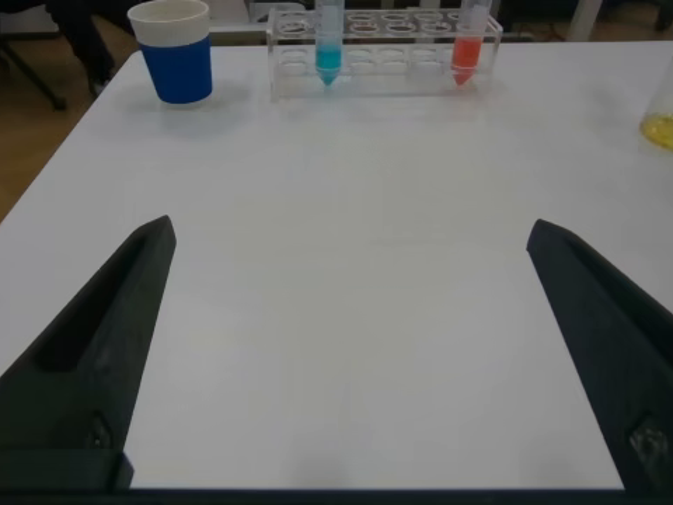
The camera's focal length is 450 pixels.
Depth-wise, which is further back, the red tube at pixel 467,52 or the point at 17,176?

The point at 17,176.

